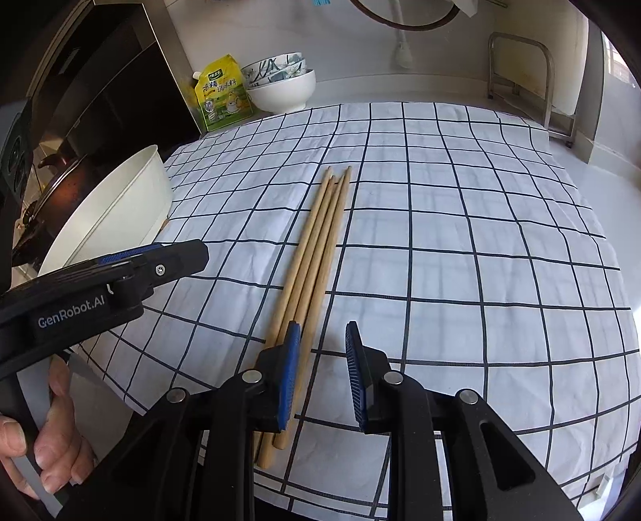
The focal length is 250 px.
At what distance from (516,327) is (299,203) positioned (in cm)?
19.6

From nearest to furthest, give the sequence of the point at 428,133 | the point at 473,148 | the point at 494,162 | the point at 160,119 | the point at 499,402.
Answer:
the point at 499,402 → the point at 494,162 → the point at 473,148 → the point at 428,133 → the point at 160,119

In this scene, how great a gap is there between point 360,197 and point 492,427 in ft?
0.620

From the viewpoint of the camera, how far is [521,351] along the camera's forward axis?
0.099m

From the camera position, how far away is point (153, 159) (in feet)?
0.734

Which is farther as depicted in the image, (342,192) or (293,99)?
(293,99)

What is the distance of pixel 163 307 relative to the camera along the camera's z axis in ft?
0.586

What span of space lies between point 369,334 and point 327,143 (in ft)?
0.796

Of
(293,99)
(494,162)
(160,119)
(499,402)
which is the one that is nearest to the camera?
(499,402)

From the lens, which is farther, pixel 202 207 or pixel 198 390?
pixel 202 207

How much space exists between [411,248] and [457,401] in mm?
116

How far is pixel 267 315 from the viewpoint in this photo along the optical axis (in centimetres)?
15.5

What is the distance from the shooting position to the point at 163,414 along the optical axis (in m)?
0.052

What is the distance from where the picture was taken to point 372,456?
0.292 feet

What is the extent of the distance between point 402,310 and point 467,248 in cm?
6.9

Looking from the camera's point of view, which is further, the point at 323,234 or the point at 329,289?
the point at 323,234

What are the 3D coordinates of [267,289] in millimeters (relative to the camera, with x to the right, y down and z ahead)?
(-37, 20, 168)

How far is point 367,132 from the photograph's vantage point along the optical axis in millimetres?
286

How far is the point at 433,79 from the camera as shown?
0.375m

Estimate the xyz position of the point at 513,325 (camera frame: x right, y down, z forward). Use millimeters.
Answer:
(114, 37, 110)

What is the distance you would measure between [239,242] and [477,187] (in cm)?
21.9

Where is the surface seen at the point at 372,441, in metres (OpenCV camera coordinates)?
(0.025, 0.086, 0.094)

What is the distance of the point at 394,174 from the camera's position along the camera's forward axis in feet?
0.712
